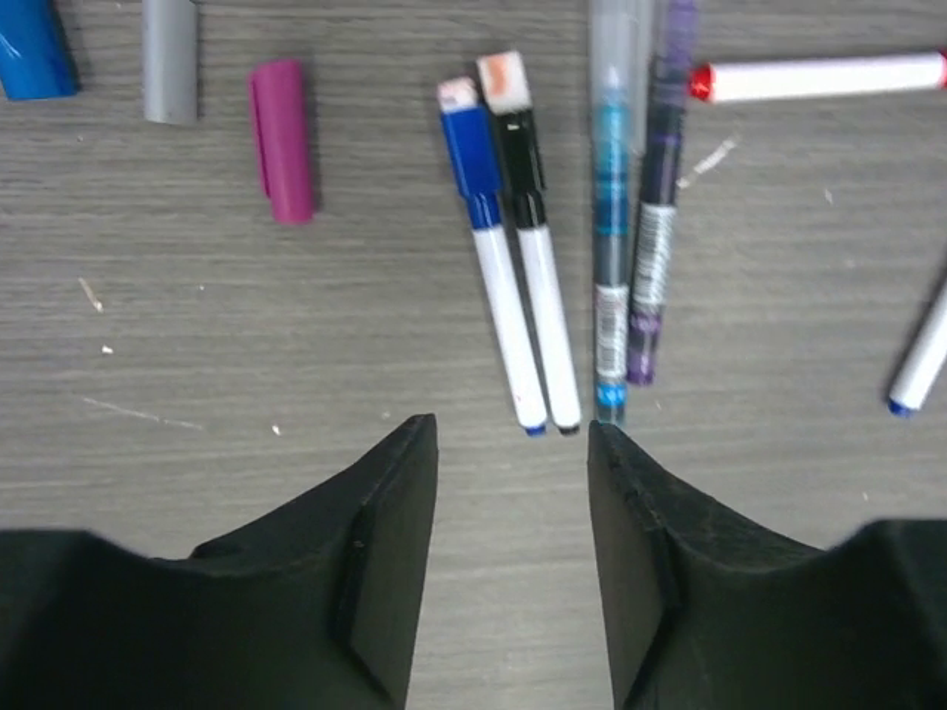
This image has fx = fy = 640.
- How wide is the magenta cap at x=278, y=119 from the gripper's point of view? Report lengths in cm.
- About 1.3 cm, judging by the image.
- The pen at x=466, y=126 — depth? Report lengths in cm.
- Looks like 16.9 cm.
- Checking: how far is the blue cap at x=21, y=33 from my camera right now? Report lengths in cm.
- Roughly 15.0 cm from the viewpoint.
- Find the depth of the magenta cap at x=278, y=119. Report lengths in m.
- 0.166 m, roughly.
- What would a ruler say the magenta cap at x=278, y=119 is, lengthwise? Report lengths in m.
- 0.041 m, roughly.
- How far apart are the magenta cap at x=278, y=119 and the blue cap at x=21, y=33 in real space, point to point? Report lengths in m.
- roughly 0.060 m
